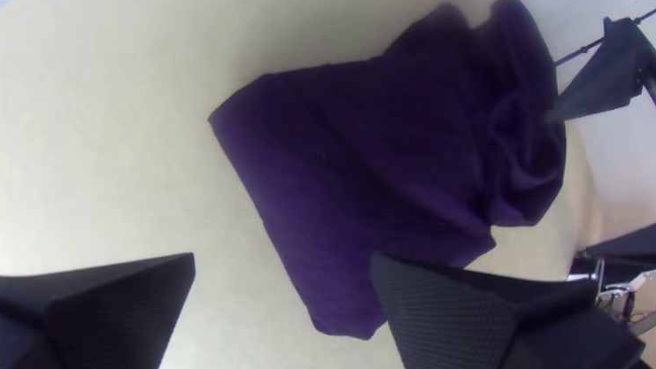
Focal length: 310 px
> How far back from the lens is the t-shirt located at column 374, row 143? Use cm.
15.7 centimetres, roughly.
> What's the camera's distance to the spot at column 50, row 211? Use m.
It's 0.136 metres away.
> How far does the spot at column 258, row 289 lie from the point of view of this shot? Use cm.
Maybe 18.7 centimetres.
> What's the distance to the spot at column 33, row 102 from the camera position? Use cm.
13.7 centimetres or so.
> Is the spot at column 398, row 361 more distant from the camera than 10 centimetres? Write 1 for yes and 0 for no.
1
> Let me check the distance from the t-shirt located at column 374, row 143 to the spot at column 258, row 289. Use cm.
I get 11.7 centimetres.
